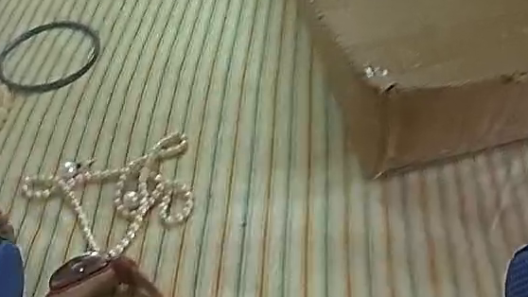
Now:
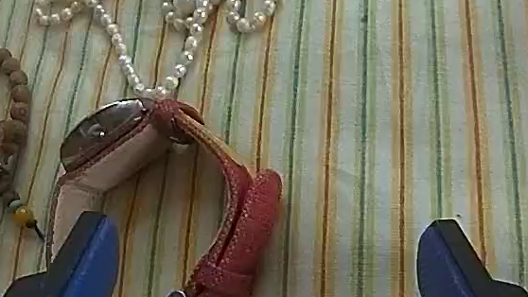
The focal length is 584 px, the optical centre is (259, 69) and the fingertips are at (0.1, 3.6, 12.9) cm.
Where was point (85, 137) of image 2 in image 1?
[71, 270]
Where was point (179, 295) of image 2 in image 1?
out of view
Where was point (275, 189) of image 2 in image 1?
out of view
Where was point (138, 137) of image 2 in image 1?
[102, 275]
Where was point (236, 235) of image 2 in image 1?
out of view
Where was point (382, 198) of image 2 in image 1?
out of view
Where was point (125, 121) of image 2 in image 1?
[96, 264]
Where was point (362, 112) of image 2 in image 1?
[239, 277]
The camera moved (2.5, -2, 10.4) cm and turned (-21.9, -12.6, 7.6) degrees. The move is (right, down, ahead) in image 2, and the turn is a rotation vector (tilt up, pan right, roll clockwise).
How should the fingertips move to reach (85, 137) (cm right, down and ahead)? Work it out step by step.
In image 1: (71, 270)
Lens distortion: too large to triangulate
Depth ≈ 14.4 cm
Right of the camera = (x − centre x) × depth ÷ focal length = (85 − 259) × 14.4 ÷ 584 = -4.3 cm
Down from the camera = (y − centre y) × depth ÷ focal length = (137 − 69) × 14.4 ÷ 584 = 1.7 cm
Offset = (right, down, depth) − fingertips = (-4.3, 1.7, 14.4) − (0.1, 3.6, 12.9) = (-4.4, -1.9, 1.5) cm
Between the fingers? no
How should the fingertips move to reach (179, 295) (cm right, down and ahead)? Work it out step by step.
In image 1: out of view, so can't triangulate
Depth ≈ 12.5 cm
Right of the camera ≈ -1.8 cm
Down from the camera ≈ 5.1 cm
Offset = (right, down, depth) − fingertips = (-1.8, 5.1, 12.5) − (0.1, 3.6, 12.9) = (-1.9, 1.5, -0.4) cm
Between the fingers? maybe
